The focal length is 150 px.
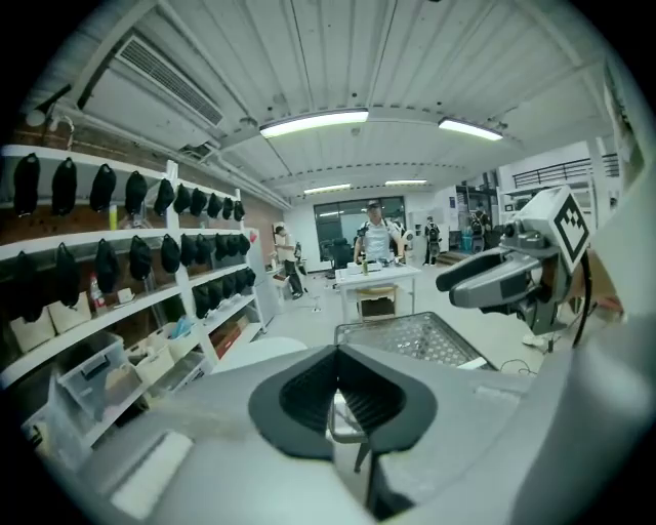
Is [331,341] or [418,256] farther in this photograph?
[418,256]

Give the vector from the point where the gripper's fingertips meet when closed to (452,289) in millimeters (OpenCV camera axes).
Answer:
(116, -32, 27)

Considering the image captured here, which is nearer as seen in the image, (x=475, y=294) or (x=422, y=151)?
(x=475, y=294)

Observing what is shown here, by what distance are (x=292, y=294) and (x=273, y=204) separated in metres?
2.749

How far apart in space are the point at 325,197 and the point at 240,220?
353.2cm

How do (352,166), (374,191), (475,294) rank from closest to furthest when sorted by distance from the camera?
(475,294) → (352,166) → (374,191)

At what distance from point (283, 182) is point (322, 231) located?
194.1cm

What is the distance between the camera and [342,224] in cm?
480.7

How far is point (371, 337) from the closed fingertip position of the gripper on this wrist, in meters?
0.742

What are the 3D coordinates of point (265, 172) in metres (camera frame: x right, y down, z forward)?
(-1.487, -2.146, 2.974)

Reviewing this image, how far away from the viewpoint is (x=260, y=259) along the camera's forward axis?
2.293 m

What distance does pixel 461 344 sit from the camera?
1.796ft

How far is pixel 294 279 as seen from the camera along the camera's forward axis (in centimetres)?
338.6

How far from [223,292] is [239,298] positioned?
0.393 meters

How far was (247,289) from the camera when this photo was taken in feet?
6.253

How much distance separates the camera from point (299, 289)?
11.264 ft

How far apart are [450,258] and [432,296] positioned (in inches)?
103.72

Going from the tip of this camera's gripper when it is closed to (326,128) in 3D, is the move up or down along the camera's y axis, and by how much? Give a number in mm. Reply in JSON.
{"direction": "up", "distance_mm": 2155}

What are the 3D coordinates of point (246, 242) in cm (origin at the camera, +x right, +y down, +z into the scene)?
(-104.6, -32.2, 172.7)

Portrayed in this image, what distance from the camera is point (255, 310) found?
77.69 inches

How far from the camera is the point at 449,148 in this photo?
223.3 cm

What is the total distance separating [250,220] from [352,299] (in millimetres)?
2859

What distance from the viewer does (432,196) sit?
4.550 m

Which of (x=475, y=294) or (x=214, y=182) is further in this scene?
(x=214, y=182)

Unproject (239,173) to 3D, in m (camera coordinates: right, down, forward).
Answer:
(-1.501, -1.533, 2.042)

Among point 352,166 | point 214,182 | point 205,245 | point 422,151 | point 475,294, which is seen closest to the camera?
point 475,294

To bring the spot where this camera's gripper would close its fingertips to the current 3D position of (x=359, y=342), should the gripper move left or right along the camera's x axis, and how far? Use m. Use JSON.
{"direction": "right", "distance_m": 0.125}
